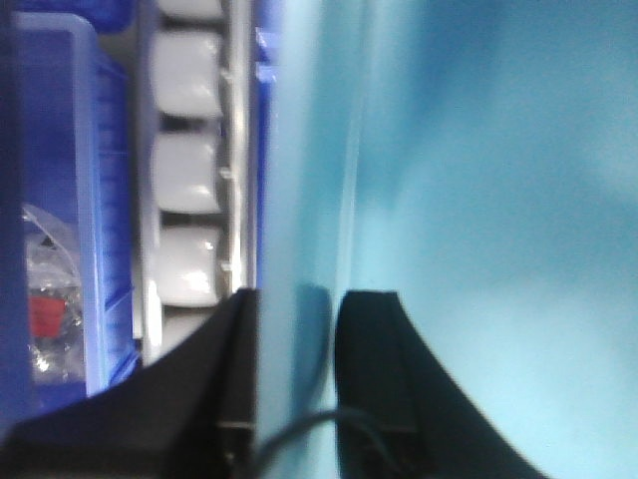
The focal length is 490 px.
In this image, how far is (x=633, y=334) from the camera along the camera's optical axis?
0.568ft

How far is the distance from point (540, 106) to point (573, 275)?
6.0cm

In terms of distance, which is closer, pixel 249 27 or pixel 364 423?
pixel 364 423

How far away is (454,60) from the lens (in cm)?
17.5

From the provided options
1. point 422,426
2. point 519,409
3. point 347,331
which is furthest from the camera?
point 519,409

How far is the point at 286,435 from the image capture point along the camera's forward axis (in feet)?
0.28

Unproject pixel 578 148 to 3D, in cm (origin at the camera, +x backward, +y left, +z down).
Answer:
(-16.6, -9.1, -2.3)

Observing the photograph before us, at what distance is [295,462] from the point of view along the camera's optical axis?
0.10 m

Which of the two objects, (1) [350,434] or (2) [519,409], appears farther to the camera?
(2) [519,409]

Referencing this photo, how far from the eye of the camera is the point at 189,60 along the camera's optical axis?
196 millimetres

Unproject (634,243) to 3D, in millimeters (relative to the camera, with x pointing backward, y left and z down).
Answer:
(-168, -111, 9)

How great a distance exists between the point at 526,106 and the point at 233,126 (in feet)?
0.36

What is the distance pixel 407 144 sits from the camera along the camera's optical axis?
0.18 m

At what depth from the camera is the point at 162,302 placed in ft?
0.76

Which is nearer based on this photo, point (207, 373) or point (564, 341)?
point (207, 373)

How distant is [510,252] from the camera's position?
17.4 cm

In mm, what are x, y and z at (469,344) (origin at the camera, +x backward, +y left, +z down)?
(-184, -60, 48)

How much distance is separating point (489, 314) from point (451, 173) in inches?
2.10

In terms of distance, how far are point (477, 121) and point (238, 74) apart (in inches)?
3.68

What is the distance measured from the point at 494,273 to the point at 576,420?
0.06m

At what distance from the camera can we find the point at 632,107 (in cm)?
16.3

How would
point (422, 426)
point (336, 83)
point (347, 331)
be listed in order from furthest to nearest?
point (336, 83) > point (347, 331) > point (422, 426)

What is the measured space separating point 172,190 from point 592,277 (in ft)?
0.53
